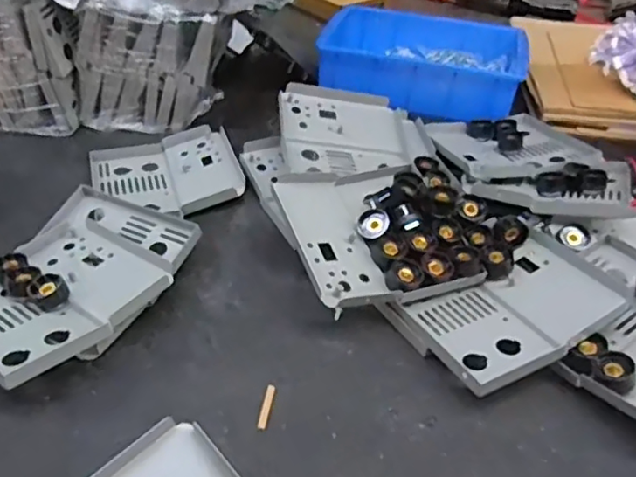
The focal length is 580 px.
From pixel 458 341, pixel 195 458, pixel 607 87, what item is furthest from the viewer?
pixel 607 87

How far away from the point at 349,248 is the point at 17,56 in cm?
50.7

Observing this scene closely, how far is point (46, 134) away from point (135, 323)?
407mm

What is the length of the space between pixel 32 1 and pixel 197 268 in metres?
0.404

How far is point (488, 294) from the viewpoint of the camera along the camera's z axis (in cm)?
54.6

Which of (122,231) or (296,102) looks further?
(296,102)

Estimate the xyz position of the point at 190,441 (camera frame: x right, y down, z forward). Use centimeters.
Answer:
(-9.1, 14.4, 41.1)

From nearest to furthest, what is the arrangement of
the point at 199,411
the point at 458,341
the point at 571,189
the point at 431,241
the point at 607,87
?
1. the point at 199,411
2. the point at 458,341
3. the point at 431,241
4. the point at 571,189
5. the point at 607,87

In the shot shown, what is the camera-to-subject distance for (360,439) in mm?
441

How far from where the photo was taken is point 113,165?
2.419 ft

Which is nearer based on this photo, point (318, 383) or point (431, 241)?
point (318, 383)

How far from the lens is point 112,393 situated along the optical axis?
470 mm

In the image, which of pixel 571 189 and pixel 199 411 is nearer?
pixel 199 411

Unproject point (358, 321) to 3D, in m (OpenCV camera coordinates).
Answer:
(0.037, 0.076, 0.533)

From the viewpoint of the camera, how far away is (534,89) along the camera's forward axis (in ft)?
2.947

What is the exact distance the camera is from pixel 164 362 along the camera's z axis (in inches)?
19.18

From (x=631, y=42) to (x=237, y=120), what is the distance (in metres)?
0.625

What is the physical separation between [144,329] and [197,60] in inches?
15.33

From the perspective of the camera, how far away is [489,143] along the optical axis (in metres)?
0.770

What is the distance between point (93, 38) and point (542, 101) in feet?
2.054

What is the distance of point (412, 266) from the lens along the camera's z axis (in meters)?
0.534

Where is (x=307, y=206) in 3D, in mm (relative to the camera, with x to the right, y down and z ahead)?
(-11, -31, 570)

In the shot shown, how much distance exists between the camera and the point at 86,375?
19.17 inches
